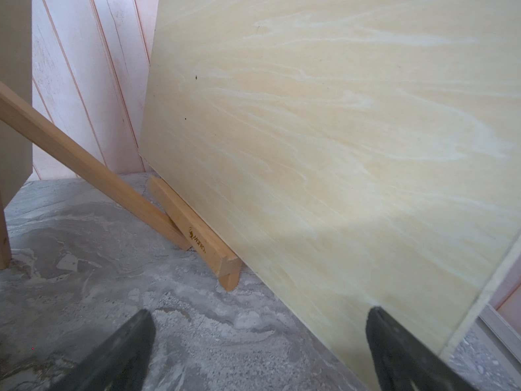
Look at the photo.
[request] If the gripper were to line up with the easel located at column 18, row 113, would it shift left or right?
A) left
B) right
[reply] A
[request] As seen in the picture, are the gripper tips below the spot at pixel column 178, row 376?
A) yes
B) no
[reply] B
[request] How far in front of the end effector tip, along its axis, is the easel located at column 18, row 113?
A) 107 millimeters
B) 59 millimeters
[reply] A
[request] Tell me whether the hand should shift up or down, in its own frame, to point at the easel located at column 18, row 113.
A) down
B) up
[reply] B
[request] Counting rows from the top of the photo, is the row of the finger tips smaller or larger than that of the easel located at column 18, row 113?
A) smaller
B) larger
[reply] B
